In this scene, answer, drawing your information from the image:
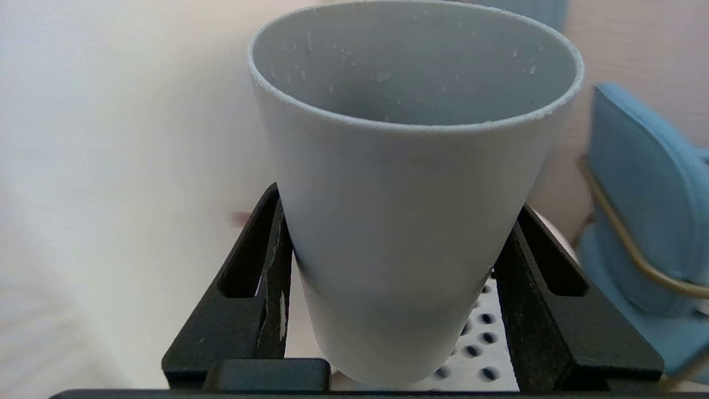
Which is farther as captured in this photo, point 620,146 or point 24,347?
point 620,146

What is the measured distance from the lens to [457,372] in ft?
0.637

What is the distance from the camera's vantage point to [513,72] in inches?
3.90

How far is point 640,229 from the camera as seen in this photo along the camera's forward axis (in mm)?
597

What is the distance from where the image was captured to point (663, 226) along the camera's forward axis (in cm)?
53.3

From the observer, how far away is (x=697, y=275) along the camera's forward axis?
19.59 inches

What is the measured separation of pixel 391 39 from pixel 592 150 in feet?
2.743

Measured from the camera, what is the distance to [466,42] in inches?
4.29

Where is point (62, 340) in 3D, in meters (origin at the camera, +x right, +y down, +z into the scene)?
(-0.236, 0.112, 0.287)

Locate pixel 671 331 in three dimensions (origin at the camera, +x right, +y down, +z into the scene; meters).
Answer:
(0.555, 0.225, 0.620)

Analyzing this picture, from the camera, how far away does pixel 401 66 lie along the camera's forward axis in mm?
118

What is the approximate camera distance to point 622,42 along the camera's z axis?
881 mm

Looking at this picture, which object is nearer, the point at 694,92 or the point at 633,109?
the point at 633,109

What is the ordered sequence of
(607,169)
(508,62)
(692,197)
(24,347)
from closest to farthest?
1. (508,62)
2. (24,347)
3. (692,197)
4. (607,169)

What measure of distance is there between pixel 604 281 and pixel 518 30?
85.8cm

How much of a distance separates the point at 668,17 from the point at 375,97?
42.54 inches

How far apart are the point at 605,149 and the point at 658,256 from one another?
0.249 m
